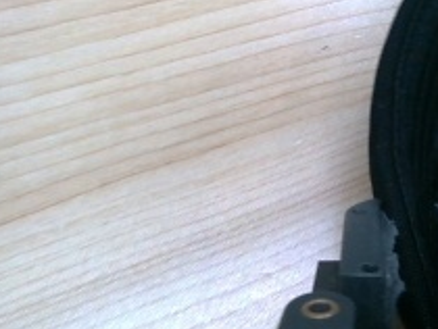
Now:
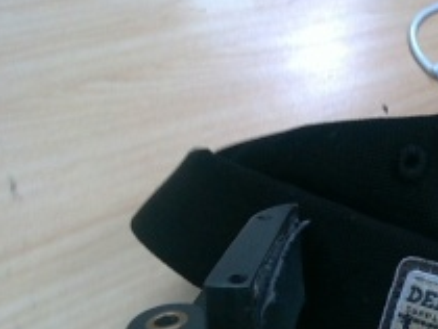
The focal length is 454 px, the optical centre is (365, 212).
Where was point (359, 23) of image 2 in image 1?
out of view
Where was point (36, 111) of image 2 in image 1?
out of view
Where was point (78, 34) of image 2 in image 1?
out of view
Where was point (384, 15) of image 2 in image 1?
out of view
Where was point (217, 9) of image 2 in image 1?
out of view
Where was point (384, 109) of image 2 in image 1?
out of view
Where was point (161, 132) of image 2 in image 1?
out of view
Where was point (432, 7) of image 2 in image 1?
out of view
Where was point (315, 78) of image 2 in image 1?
out of view
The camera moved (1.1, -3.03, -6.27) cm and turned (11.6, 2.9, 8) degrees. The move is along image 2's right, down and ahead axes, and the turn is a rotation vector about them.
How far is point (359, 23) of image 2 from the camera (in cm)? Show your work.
Same point in image 1: out of view, so can't triangulate
Estimated depth: about 35.3 cm
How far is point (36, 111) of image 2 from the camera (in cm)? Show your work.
Same point in image 1: out of view, so can't triangulate
Estimated depth: about 25.6 cm
